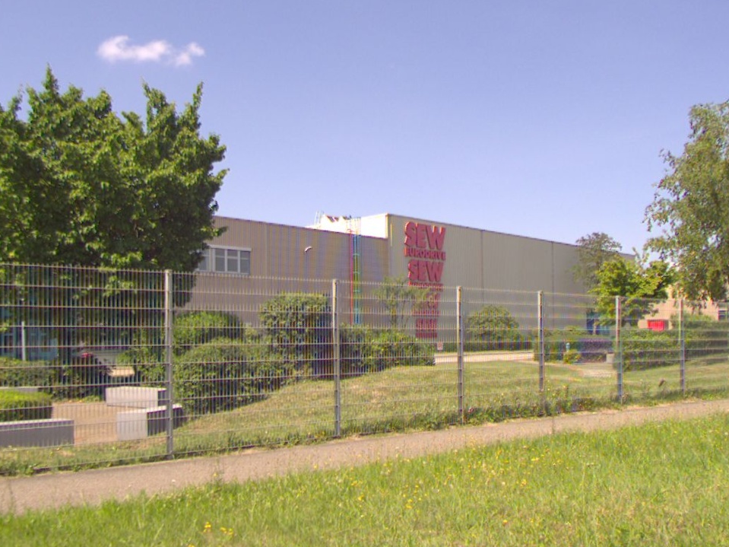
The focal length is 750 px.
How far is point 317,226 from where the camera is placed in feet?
244

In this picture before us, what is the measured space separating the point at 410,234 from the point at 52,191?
173ft

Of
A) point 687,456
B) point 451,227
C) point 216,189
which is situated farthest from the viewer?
point 451,227

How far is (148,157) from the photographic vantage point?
18.9 m

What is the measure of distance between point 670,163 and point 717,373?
25.5 ft

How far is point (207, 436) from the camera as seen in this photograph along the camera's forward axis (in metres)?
9.83

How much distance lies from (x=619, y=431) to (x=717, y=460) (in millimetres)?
987

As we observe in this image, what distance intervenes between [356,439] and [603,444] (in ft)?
10.1

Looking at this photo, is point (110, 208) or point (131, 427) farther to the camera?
point (110, 208)

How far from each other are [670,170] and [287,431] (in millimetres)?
19679

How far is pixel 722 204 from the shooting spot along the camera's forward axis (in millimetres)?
23461

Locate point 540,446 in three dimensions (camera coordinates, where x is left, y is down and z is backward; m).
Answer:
(-1.91, 1.84, -8.41)

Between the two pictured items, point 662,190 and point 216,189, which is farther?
point 662,190

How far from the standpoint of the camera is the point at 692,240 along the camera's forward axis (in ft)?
80.9

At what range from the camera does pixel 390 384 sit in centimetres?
1288

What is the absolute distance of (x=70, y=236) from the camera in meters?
18.6

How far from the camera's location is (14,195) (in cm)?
1823

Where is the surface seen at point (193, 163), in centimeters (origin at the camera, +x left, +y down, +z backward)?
(461, -283, -2005)

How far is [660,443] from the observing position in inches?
355

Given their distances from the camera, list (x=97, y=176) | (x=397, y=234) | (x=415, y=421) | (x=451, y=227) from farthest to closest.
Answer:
(x=451, y=227)
(x=397, y=234)
(x=97, y=176)
(x=415, y=421)

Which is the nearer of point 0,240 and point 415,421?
point 415,421

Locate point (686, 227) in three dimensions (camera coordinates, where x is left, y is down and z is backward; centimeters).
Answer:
(-1006, -136, -2493)

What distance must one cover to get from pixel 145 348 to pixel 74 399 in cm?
295
